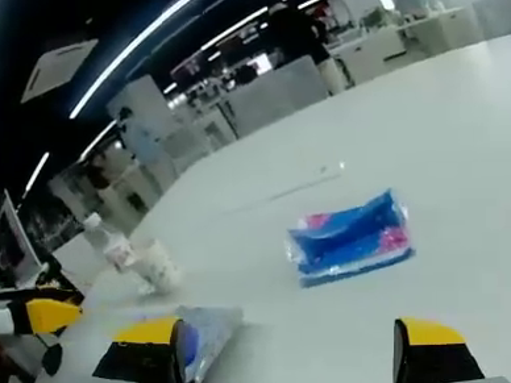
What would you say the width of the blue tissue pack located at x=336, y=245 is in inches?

5.4 in.

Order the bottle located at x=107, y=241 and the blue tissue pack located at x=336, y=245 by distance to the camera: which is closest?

The blue tissue pack.

